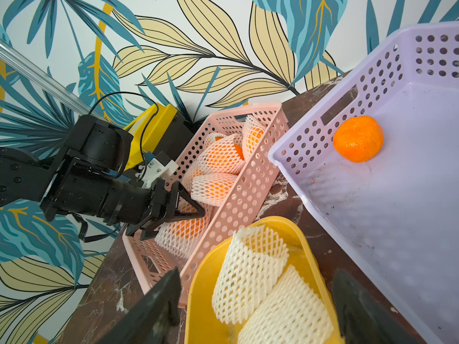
Report fingertip-to-smooth yellow tray at pixel 202,297 range.
(A) 204 millimeters
(B) 440 millimeters
Answer:
A
